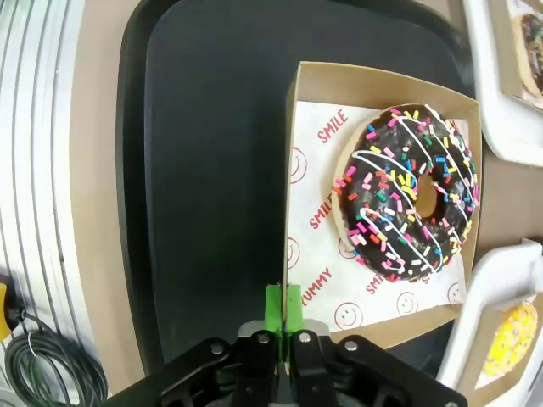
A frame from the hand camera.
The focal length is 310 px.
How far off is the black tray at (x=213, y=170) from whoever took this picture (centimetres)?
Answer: 18.1 centimetres
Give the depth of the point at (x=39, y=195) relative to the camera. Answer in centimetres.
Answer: 28.6 centimetres
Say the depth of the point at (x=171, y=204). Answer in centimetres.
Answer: 18.1 centimetres
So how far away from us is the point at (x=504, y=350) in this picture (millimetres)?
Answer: 214 millimetres
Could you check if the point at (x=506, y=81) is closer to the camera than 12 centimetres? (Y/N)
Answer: N
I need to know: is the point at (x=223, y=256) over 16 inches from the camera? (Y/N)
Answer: N
